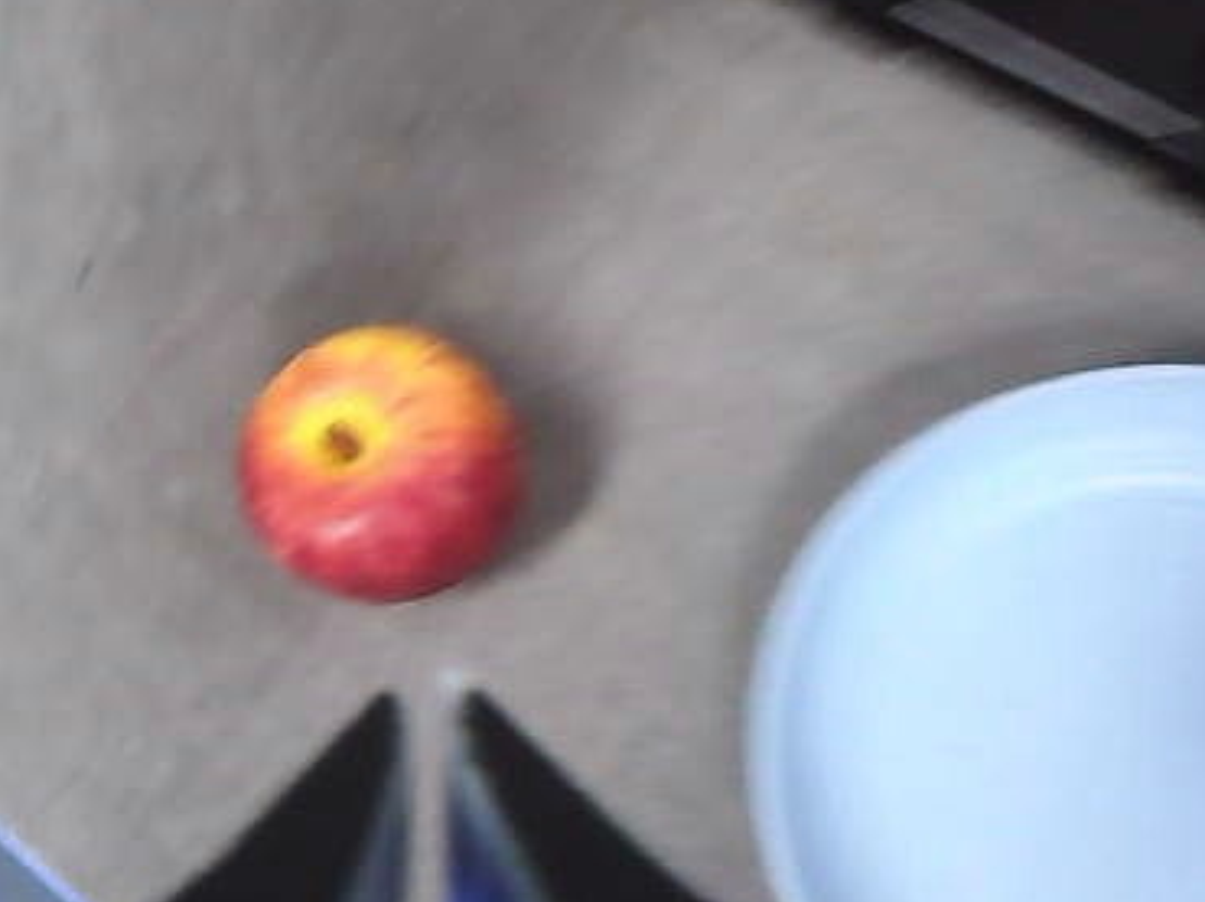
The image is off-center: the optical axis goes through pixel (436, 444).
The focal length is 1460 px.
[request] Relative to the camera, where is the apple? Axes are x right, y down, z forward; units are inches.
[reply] (-0.5, 0.2, 14.5)
